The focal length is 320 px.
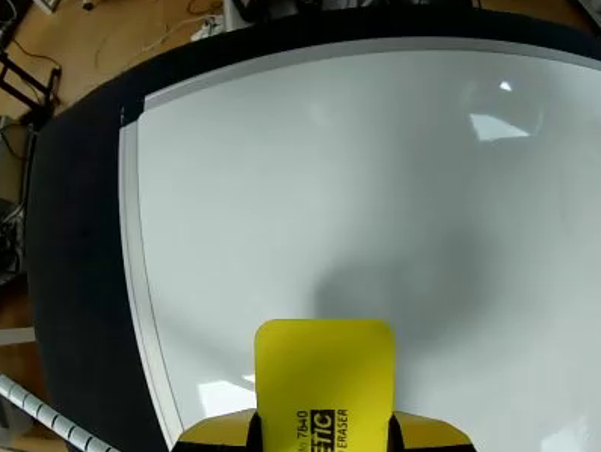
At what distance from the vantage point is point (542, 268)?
6.43 inches

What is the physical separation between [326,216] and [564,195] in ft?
0.573

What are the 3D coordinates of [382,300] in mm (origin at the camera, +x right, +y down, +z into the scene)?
(46, 41, 171)

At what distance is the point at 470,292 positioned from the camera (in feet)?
0.544

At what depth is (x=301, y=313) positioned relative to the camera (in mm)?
174

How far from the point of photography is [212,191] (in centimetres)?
19.5

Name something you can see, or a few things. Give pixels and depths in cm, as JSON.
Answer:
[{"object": "eraser", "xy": [322, 430], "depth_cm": 8.3}]

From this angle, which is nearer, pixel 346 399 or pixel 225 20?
pixel 346 399

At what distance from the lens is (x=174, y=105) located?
21.5 centimetres

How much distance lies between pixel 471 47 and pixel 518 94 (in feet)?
0.177

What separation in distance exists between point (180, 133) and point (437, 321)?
0.678ft

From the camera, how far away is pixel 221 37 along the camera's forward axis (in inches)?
9.19

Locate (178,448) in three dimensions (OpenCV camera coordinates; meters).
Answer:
(-0.034, 0.056, 0.064)

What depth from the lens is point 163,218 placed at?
0.195 meters

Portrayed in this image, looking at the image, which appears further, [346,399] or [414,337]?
[414,337]

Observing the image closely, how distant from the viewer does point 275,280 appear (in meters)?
0.179

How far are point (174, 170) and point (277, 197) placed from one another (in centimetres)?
7.5

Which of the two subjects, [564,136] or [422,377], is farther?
[564,136]
